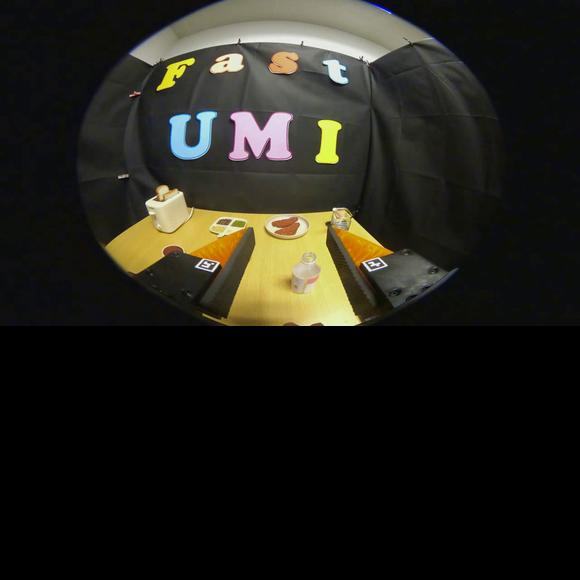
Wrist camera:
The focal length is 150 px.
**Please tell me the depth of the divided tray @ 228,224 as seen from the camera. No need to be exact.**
23 inches

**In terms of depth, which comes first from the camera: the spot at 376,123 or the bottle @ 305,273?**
The bottle @ 305,273

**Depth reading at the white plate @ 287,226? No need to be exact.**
24 inches

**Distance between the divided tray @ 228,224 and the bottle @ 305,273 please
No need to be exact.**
19 inches

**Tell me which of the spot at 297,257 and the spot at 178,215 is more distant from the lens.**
The spot at 178,215

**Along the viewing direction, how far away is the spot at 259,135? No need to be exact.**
30 inches

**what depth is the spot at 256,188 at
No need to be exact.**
31 inches

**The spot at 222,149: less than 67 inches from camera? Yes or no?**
Yes

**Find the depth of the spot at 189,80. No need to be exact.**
24 inches

